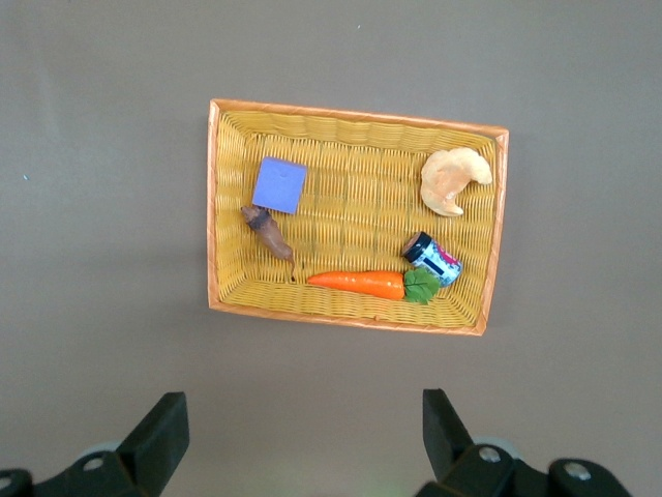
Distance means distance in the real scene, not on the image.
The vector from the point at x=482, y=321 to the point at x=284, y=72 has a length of 45 cm.
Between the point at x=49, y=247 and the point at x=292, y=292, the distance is 39 cm.
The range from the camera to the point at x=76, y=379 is 64 cm.
